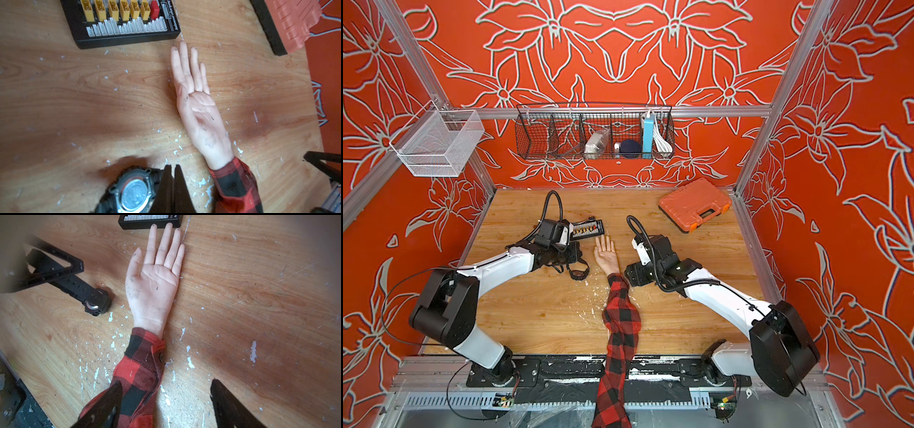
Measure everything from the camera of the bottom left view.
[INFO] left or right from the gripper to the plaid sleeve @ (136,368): left
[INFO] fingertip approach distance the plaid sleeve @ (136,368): 5 cm
